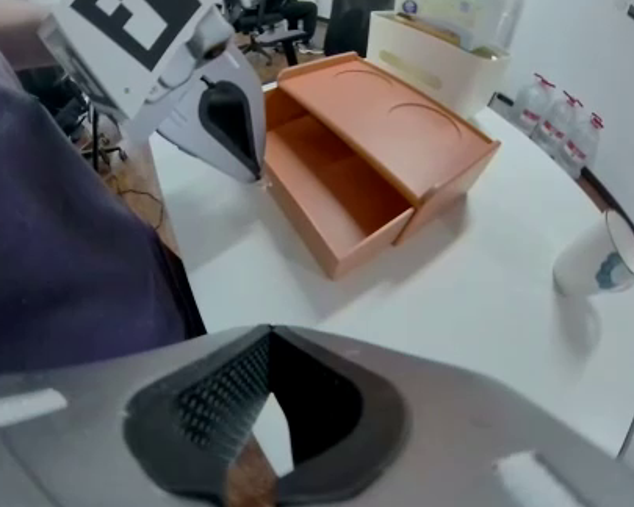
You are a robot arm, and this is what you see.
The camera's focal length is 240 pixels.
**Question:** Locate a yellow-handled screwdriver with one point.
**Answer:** Not in the image

